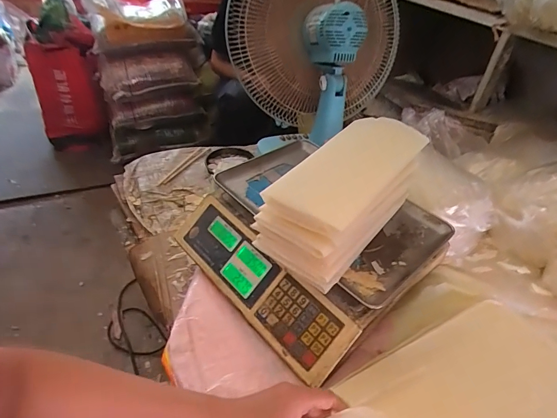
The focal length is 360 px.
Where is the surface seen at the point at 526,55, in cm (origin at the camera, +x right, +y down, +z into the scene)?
(88.0, -54.3, 126.1)

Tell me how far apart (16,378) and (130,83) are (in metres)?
1.554

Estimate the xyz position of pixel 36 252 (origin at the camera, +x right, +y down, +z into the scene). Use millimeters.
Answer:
(-895, 160, 1316)

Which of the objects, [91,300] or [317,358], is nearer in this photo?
[317,358]

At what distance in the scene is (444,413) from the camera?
1.327 feet

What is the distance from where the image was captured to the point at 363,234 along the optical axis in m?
0.491

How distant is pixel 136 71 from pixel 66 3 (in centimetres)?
51.8

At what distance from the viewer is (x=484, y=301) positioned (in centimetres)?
57.4

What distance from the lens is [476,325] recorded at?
20.51 inches

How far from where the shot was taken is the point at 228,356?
47.8cm

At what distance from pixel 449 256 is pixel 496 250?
0.108m

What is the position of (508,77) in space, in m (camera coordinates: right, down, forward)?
(0.880, -0.504, 1.358)

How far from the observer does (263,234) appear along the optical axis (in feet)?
1.600

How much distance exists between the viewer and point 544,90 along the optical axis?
4.161ft

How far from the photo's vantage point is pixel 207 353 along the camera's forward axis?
0.477 m

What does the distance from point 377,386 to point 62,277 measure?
1.181m

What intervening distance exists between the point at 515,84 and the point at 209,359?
1.484 m

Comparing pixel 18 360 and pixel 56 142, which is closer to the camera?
pixel 18 360

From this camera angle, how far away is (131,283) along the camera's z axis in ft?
3.859

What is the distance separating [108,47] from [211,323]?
5.266 feet

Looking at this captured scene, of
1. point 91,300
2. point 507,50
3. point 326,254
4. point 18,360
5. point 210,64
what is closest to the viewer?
point 18,360

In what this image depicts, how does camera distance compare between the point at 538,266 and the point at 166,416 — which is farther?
the point at 538,266

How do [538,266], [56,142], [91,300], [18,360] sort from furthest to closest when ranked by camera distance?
1. [56,142]
2. [91,300]
3. [538,266]
4. [18,360]
